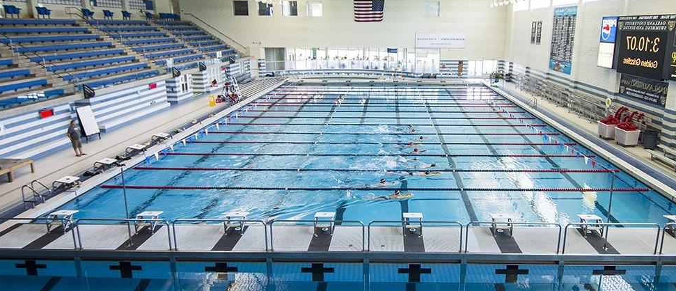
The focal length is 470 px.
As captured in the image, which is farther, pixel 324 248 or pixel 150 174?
pixel 150 174

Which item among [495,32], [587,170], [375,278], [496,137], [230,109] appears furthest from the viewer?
[495,32]

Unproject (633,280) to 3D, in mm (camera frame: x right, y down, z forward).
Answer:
(3999, 1825, 5926)

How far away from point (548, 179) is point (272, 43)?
2371cm

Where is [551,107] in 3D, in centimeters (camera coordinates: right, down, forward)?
(842, -150, 1781)

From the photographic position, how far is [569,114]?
16323 mm

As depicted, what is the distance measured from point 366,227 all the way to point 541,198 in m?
4.01

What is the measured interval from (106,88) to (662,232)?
48.4 feet

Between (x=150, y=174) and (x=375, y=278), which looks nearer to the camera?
(x=375, y=278)

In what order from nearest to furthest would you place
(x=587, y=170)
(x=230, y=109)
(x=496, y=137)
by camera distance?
(x=587, y=170) < (x=496, y=137) < (x=230, y=109)

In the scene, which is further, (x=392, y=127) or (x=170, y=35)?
(x=170, y=35)

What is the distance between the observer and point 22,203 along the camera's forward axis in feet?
28.9

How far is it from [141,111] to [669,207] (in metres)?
15.7

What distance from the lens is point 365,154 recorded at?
12098 mm

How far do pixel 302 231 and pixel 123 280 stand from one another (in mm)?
2461

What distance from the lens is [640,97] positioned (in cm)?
1247

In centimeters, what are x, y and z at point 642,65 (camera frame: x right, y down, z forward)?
(802, -211, 1169)

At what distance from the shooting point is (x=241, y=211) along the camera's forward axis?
28.4ft

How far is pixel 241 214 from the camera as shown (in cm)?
818

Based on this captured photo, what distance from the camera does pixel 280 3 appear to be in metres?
30.2

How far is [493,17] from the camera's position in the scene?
29.0m

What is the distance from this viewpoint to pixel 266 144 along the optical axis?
13399 millimetres

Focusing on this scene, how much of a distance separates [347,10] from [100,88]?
60.4ft
